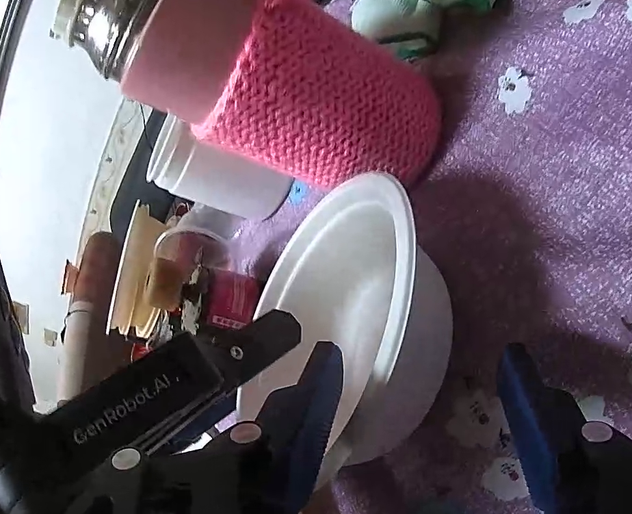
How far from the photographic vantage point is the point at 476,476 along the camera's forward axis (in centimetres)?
12.6

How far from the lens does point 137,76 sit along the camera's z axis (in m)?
0.137

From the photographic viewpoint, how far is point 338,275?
0.196 metres

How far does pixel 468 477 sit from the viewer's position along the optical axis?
0.129 metres

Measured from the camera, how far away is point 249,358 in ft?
0.477

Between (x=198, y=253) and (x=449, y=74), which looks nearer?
(x=449, y=74)

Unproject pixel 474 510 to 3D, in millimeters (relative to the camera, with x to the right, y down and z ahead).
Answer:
(50, 91, 122)

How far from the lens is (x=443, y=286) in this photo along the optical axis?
0.144m

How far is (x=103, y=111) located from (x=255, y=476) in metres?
1.715

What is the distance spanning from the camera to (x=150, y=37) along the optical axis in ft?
0.409

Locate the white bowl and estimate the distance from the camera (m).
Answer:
(364, 292), 0.191 m

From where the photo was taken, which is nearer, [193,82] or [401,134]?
[193,82]

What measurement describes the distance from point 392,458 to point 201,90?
0.534 feet

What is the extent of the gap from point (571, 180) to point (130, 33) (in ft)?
0.533

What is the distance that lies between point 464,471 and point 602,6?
187 mm

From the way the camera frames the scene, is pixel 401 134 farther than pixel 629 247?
Yes

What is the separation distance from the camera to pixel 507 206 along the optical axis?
14.5 centimetres

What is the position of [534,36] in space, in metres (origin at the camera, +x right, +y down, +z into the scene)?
(0.088, -0.095, 0.144)
